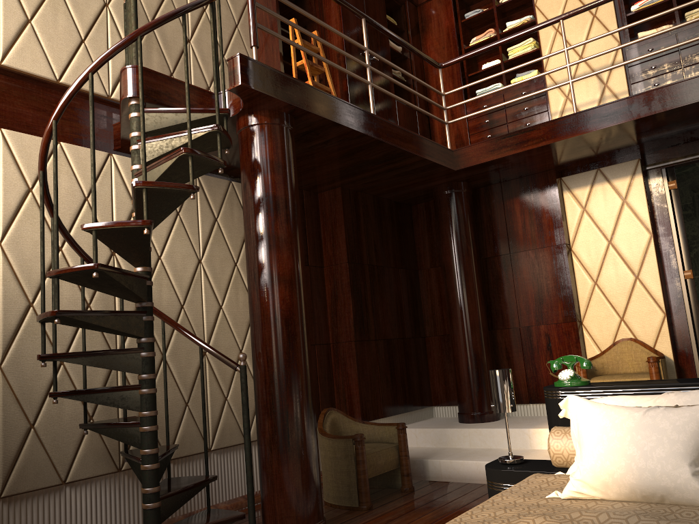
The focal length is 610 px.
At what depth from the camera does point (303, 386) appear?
10.0ft

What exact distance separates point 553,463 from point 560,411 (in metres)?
0.27

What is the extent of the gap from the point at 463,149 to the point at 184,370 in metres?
2.58

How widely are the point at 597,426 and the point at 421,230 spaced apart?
3.78 m

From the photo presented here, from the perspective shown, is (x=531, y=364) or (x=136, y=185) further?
(x=531, y=364)

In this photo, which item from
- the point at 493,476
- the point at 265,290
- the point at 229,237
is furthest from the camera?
the point at 229,237

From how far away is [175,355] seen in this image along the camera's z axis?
142 inches

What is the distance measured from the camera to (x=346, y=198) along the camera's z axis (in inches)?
190

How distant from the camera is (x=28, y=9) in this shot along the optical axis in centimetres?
322

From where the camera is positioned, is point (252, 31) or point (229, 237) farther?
point (229, 237)

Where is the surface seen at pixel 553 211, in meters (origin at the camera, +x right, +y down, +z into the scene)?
(1.62, -0.40, 4.81)

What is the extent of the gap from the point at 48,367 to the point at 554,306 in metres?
3.56

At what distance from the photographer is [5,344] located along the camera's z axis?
2.86m

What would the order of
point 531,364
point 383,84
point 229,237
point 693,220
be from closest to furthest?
point 229,237
point 531,364
point 383,84
point 693,220

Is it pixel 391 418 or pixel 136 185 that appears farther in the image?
pixel 391 418

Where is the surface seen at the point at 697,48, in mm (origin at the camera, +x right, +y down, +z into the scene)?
(2533, -1551, 4400)

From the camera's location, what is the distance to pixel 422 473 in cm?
411

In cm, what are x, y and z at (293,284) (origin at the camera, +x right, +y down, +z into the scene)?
(-29, 11, 312)

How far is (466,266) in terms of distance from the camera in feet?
15.9

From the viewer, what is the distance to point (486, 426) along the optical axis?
4.47 metres

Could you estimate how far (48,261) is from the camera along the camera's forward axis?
3085mm

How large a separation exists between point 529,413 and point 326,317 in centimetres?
179

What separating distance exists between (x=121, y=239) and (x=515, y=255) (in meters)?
3.33
